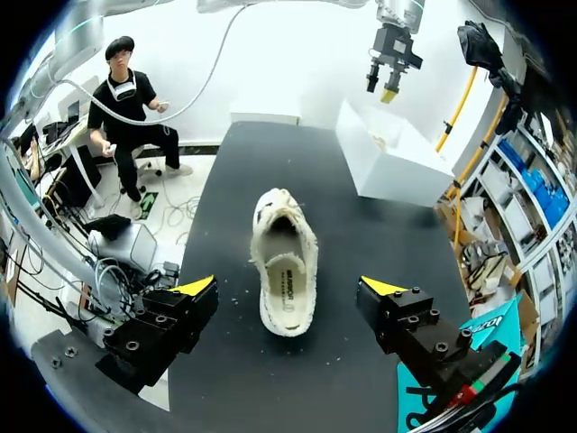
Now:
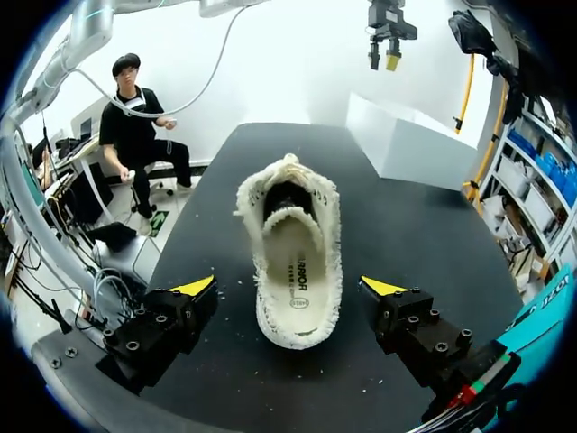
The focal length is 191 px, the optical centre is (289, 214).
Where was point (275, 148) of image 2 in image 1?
[268, 153]
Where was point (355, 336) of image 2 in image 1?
[324, 328]
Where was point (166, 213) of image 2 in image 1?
[155, 194]
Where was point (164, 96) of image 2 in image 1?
[157, 79]
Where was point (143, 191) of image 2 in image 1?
[134, 175]
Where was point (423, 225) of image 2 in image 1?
[388, 244]
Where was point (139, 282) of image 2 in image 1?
[135, 268]
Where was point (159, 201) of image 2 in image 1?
[147, 182]
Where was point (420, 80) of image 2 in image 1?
[417, 79]
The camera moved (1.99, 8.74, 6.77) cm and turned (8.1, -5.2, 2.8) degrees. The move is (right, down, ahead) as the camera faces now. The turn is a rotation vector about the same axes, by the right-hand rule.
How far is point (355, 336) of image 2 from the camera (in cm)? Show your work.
In image 1: (324, 328)
Lens distortion: too large to triangulate
Depth by eye ≈ 15.7 cm
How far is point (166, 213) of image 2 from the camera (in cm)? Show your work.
In image 1: (155, 194)
Lens distortion: too large to triangulate
Depth by eye ≈ 131.0 cm
